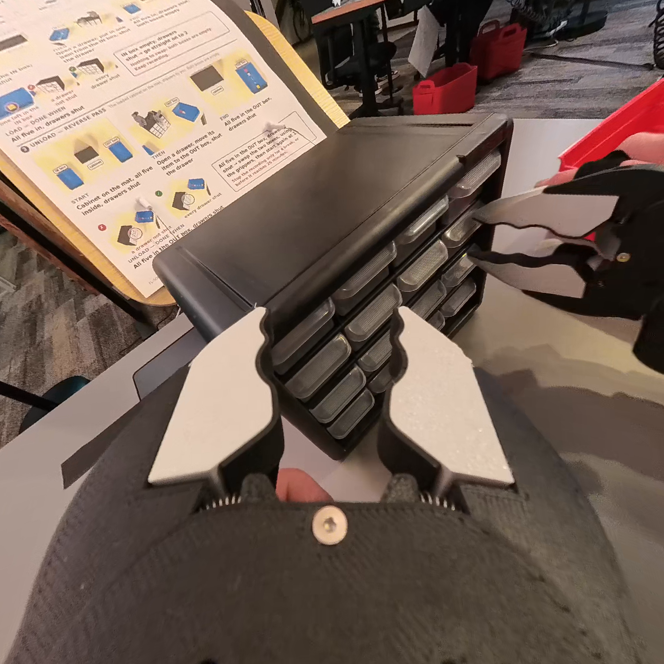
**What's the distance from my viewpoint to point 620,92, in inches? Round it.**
Seen from the camera, point 620,92 lies at a depth of 73 inches.

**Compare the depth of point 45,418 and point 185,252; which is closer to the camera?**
Between point 185,252 and point 45,418, the nearer to the camera turns out to be point 185,252.

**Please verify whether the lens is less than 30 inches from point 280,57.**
yes

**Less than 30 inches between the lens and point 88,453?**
yes

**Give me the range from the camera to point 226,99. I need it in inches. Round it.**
Looking through the camera, point 226,99 is about 13 inches away.

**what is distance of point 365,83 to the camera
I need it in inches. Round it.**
The distance between the lens and point 365,83 is 83 inches.

